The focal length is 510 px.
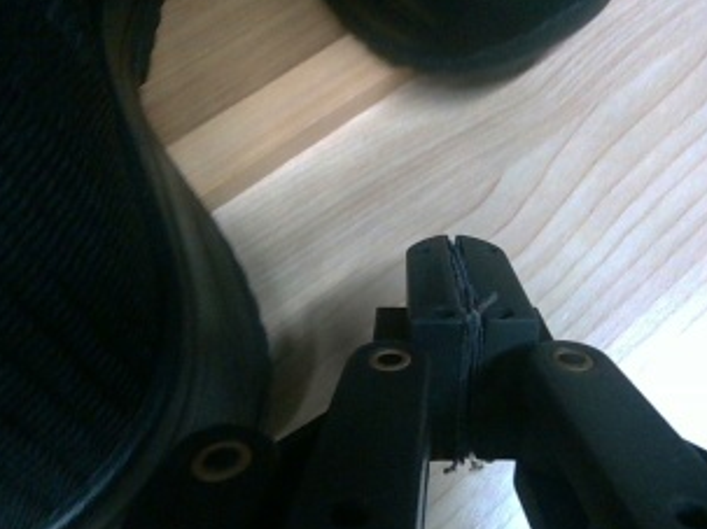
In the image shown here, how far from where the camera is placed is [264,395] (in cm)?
13.8

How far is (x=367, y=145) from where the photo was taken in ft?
0.521

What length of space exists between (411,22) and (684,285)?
0.106 meters

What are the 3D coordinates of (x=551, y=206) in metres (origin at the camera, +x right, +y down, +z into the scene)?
(0.059, -0.017, 0.146)

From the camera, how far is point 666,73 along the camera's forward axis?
0.157 m

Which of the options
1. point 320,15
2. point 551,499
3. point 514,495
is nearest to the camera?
point 551,499

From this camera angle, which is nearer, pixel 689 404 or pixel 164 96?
pixel 689 404

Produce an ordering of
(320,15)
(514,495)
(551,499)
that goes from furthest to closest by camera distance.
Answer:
(320,15) > (514,495) > (551,499)

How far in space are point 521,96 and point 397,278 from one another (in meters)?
0.073

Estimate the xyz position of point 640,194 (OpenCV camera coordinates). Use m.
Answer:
(0.087, -0.021, 0.145)

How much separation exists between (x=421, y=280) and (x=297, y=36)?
116mm

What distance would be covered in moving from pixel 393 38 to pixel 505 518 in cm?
13.2

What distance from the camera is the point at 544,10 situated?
0.126 meters

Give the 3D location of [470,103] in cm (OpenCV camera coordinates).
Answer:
(3.8, -5.2, 16.0)

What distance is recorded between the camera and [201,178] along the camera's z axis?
15.1 centimetres

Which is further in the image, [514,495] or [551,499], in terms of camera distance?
[514,495]

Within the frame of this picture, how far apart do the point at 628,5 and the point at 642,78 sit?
0.100ft

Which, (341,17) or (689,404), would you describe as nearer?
(689,404)

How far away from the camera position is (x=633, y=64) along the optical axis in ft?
0.522

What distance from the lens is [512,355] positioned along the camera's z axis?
7.9 centimetres

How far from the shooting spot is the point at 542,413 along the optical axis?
0.067 m

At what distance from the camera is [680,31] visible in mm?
162

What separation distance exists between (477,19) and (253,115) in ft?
0.230
